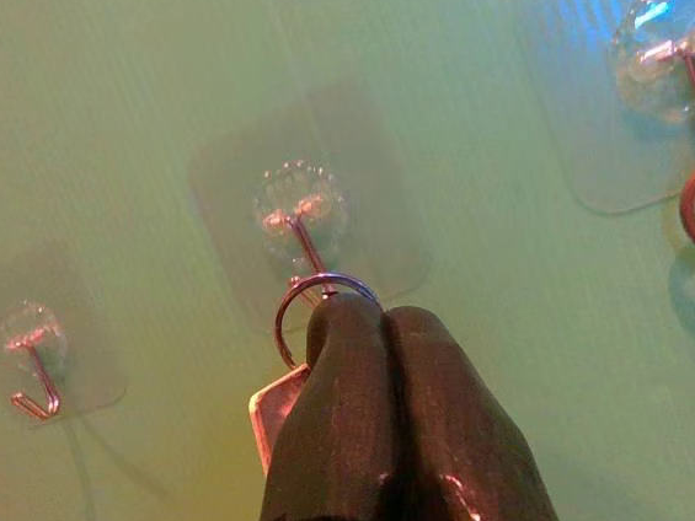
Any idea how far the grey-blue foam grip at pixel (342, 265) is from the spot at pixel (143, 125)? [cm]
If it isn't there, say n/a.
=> n/a
